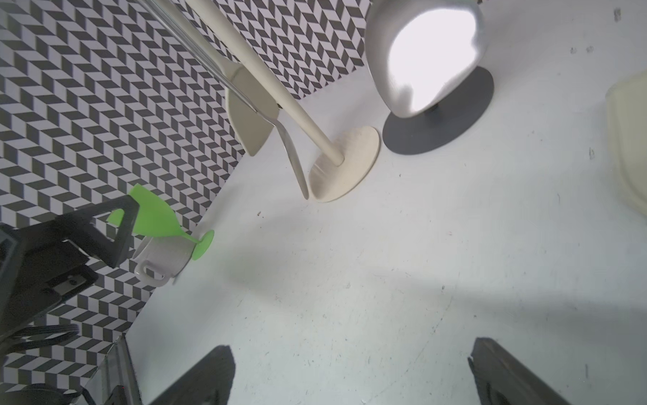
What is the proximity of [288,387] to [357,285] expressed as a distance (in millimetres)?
107

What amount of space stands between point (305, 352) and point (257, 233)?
215 millimetres

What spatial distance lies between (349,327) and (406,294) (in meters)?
0.06

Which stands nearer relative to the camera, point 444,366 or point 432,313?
point 444,366

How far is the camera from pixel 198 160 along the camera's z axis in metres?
0.75

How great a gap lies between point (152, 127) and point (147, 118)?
0.02m

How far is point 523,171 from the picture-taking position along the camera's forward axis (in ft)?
0.62

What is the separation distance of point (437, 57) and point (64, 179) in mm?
762

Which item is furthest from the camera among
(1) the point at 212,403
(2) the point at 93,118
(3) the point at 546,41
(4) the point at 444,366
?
(2) the point at 93,118

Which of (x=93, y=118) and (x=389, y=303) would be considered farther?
(x=93, y=118)

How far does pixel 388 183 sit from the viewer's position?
275mm

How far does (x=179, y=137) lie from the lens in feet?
2.34

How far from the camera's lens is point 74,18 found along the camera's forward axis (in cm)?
56.8

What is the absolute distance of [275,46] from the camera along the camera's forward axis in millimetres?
618

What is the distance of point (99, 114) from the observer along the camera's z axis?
0.60 m

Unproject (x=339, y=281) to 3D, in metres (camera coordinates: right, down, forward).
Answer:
(0.018, 0.076, 0.243)

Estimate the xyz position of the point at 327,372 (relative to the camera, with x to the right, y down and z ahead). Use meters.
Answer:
(0.004, 0.135, 0.199)

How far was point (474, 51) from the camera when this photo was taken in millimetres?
210

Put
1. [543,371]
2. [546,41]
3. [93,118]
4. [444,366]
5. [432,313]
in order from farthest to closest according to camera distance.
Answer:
[93,118] > [546,41] > [432,313] > [444,366] > [543,371]

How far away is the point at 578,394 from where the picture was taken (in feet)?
0.37

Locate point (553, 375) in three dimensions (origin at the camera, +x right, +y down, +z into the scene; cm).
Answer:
(12.3, 8.7, 12.1)

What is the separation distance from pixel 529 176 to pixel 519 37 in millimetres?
193
